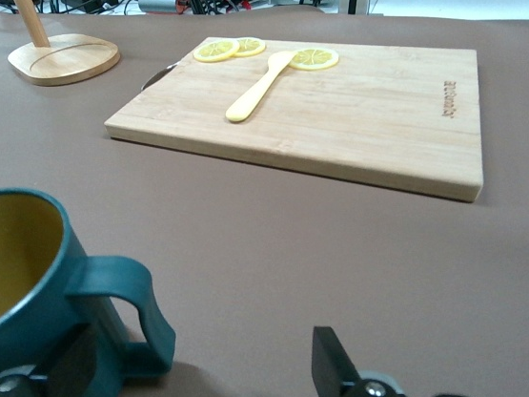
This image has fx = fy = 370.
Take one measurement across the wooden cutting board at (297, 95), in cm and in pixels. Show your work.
True size ≈ 32.3 cm
Edge pixels: (169, 73), (479, 127)
Size in pixels = √((479 − 169)² + (127 − 73)²) = 315 px
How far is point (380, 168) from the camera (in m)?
0.274
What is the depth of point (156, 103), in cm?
38.7
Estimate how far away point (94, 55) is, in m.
0.537
